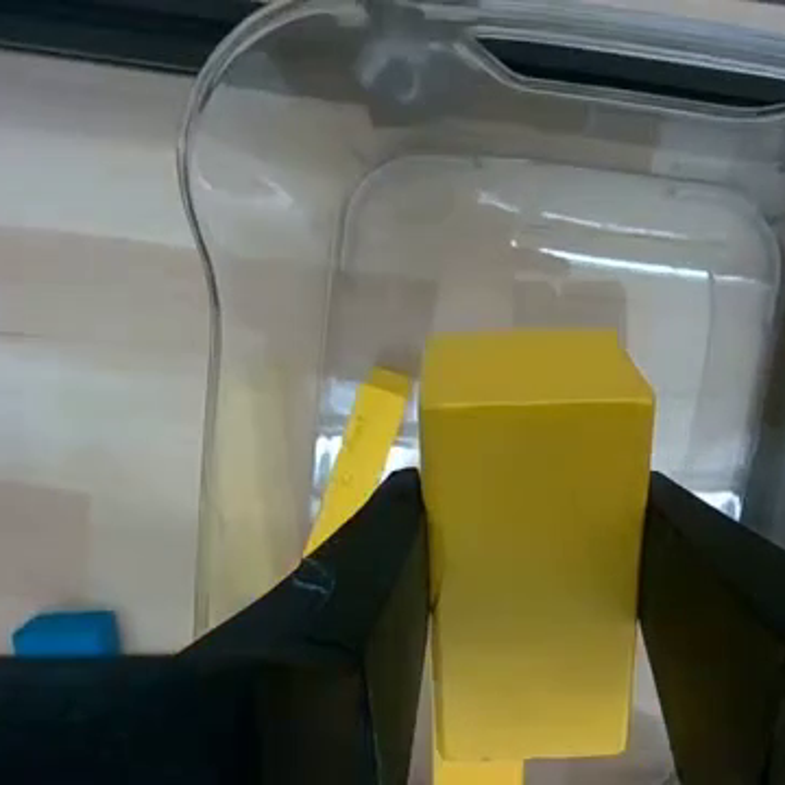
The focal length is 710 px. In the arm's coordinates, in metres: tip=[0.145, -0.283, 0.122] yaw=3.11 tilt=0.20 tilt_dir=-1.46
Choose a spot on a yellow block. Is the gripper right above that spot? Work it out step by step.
Yellow block: pixel (533, 395)
Going straight down, the gripper lands at: (544, 508)
Gap right in the picture ≈ -0.003 m
Gap up in the picture ≈ 0.020 m
Picture right, in the arm's axes = (cos(yaw), sin(yaw)) = (cos(3.11), sin(3.11)) = (-1.000, 0.032)
Picture up, in the arm's axes = (-sin(yaw), cos(yaw)) = (-0.032, -1.000)
Move = gap right × picture right + gap up × picture up = -0.003 × (-1.000, 0.032) + 0.020 × (-0.032, -1.000) = (0.002, -0.020) m
Goal = tip + move = (0.145, -0.283) + (0.002, -0.020) = (0.147, -0.303) m
Distance to move = √(0.002² + (-0.020)²) = 0.02010 m
Lined up (within 0.02 m)? 0.02010 ≥ 0.02, so no
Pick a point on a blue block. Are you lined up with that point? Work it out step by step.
Blue block: pixel (64, 633)
Going straight down, the gripper lands at: (544, 508)
Gap right in the picture ≈ -0.156 m
Gap up in the picture ≈ -0.086 m
Picture right, in the arm's axes = (cos(yaw), sin(yaw)) = (cos(3.11), sin(3.11)) = (-1.000, 0.032)
Picture up, in the arm's axes = (-sin(yaw), cos(yaw)) = (-0.032, -1.000)
Move = gap right × picture right + gap up × picture up = -0.156 × (-1.000, 0.032) + (-0.086) × (-0.032, -1.000) = (0.159, 0.081) m
Goal = tip + move = (0.145, -0.283) + (0.159, 0.081) = (0.304, -0.202) m
Distance to move = √(0.159² + 0.081²) = 0.178 m
Lined up (within 0.02 m)? 0.178 ≥ 0.02, so no
